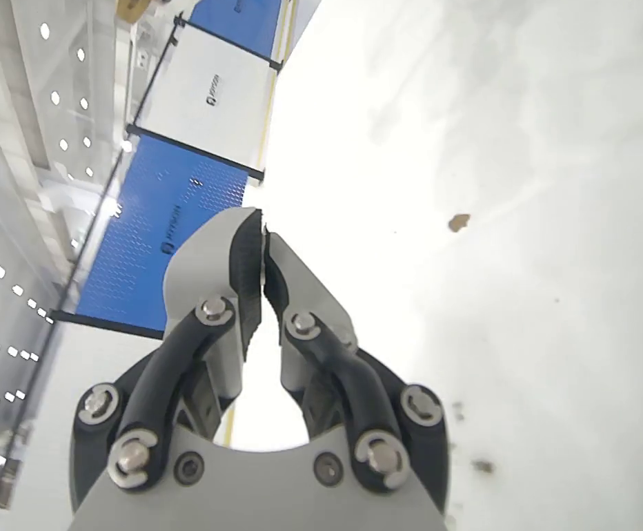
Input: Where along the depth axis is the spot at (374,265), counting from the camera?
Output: 26.8 centimetres
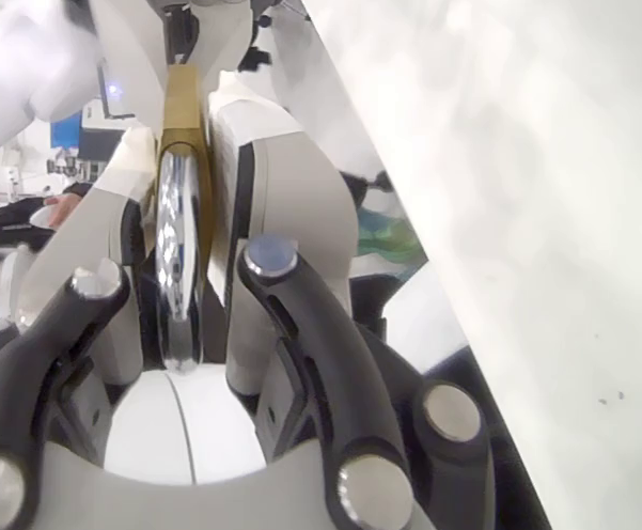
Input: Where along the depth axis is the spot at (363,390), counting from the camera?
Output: 7.7 centimetres
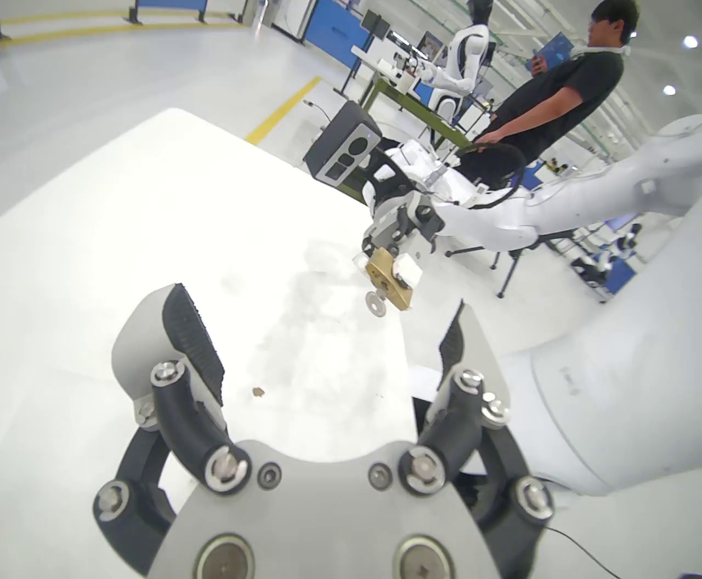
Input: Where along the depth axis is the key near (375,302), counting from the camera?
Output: 18.8 centimetres
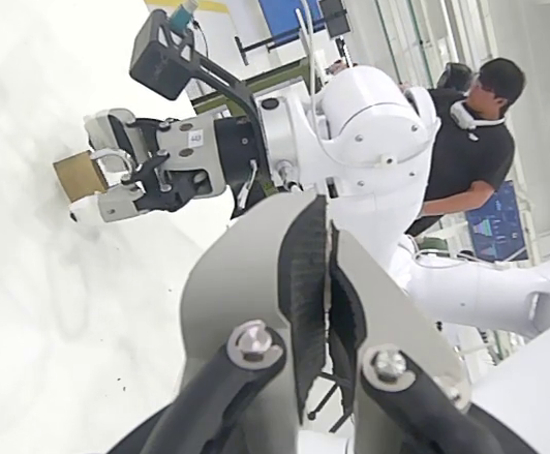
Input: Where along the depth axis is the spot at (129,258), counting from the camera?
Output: 50.1 centimetres
